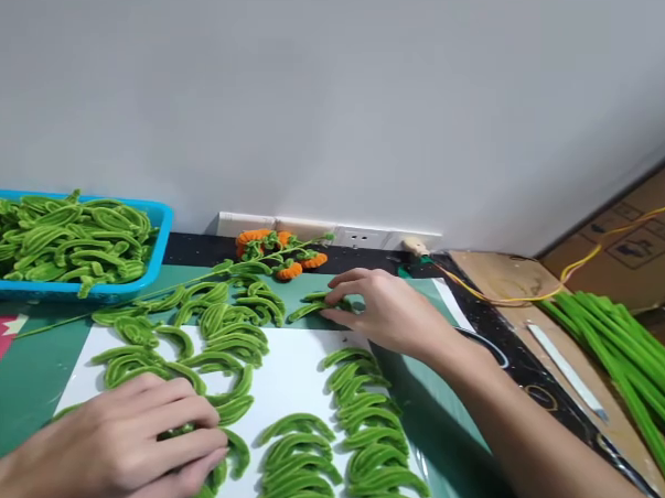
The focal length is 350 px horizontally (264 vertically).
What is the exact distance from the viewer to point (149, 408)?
0.20 metres

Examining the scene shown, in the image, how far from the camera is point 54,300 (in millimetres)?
317

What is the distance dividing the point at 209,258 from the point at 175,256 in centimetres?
5.0

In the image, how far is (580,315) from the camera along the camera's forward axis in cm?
53.3

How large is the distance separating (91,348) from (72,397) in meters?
0.06

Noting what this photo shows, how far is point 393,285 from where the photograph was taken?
36.5 centimetres

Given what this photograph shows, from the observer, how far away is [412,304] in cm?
35.0

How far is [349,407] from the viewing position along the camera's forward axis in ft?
1.05

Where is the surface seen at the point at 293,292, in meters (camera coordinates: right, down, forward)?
(-0.051, 0.074, 0.452)

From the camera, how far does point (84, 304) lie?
334 mm

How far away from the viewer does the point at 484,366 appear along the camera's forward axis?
31.5cm

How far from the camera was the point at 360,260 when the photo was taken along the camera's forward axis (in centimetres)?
56.3

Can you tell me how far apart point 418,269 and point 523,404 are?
0.31 metres

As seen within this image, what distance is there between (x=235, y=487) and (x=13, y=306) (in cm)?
30.9

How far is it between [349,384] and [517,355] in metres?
0.24

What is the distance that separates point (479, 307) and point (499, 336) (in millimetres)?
55

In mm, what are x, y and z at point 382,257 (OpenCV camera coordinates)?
(75, 18, 588)

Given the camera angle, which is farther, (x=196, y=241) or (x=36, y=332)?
(x=196, y=241)

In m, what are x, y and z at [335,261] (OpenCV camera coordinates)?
(0.002, 0.025, 0.535)
